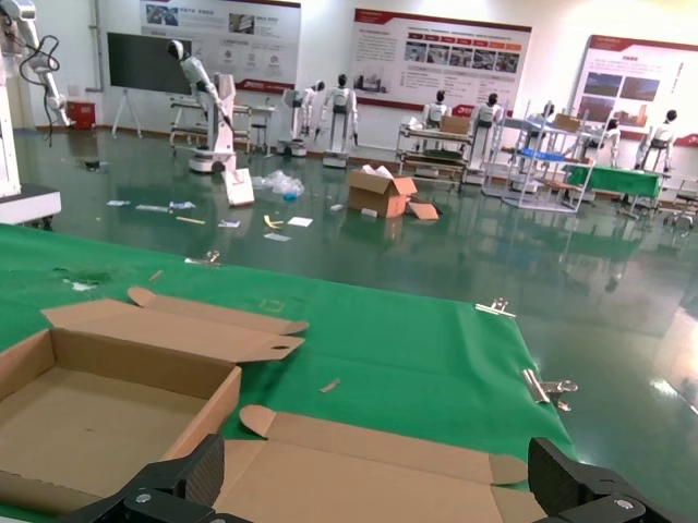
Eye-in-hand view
depth of the lid near <371, 479>
Roughly is fine.

0.41 meters

How distant is the lid near <371, 479> from the point at <629, 201>? Roughly is fine.

8.16 meters

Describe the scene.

Open cardboard boxes lie on a green-covered table in the foreground, with metal clips along the cloth's edge. Beyond it is a large room with a glossy floor, scattered litter and another cardboard box. Several white and black robots, shelves and carts stand near a wall hung with large posters.

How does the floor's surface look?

Shiny green with reflections

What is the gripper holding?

There is nothing held between the gripper's black fingers.

I want to know how far the point at <476, 287> is from the camera. Roughly is fine.

3.11 meters

Which is nearer to the camera, would you say: the point at <48, 422> or the point at <506, 403>?

The point at <48, 422>

